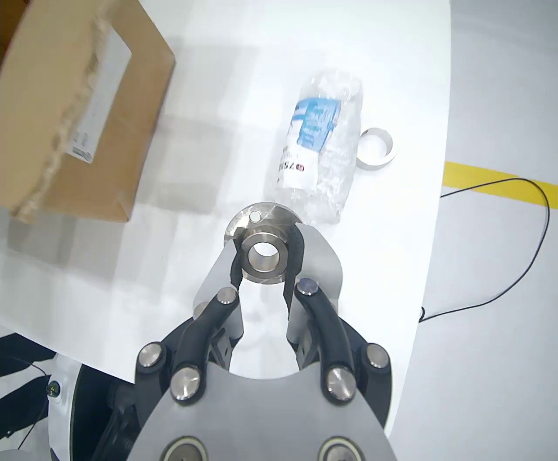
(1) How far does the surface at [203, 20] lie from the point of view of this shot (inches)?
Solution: Roughly 11.0 inches.
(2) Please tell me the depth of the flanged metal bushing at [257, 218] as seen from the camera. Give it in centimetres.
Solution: The depth is 12.4 centimetres.
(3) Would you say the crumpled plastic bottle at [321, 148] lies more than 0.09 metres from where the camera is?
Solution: yes
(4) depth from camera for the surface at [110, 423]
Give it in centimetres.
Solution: About 57.6 centimetres from the camera.
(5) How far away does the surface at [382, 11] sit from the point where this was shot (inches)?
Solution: About 9.9 inches from the camera.
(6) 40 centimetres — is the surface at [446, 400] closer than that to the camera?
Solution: no
